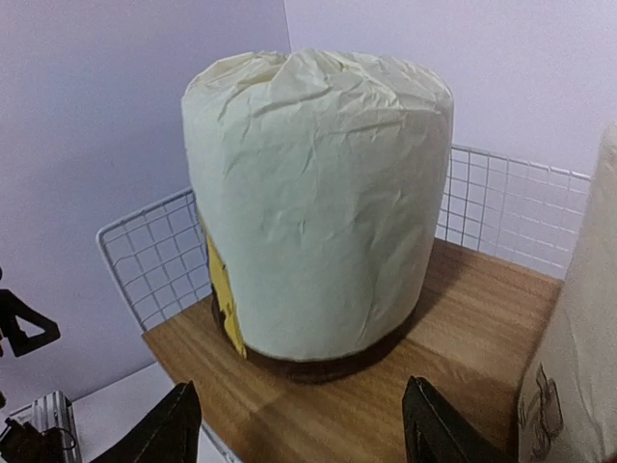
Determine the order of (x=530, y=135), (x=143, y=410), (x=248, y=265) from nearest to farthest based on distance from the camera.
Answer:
(x=248, y=265), (x=530, y=135), (x=143, y=410)

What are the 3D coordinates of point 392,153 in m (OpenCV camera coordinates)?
(0.027, -0.023, 0.094)

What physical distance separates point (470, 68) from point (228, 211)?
0.421 m

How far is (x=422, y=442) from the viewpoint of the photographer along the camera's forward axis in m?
0.078

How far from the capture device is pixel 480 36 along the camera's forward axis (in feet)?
1.088

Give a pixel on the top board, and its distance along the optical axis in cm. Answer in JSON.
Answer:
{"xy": [463, 327], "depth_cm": 15.0}

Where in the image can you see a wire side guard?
(155, 260)

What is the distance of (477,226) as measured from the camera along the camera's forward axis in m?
0.453

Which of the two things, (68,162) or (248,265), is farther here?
(68,162)

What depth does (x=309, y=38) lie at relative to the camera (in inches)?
22.98

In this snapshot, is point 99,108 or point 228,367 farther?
point 99,108

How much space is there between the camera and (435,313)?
0.162 meters

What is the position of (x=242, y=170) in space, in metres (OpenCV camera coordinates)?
(-0.016, -0.017, 0.089)

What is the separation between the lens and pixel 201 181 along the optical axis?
0.332 feet

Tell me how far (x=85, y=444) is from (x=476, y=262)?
2.411 feet

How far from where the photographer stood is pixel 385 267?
0.378 feet

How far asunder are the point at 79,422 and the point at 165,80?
28.18 inches

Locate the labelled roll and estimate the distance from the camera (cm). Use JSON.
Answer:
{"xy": [318, 204], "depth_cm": 9.4}

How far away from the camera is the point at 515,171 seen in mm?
377
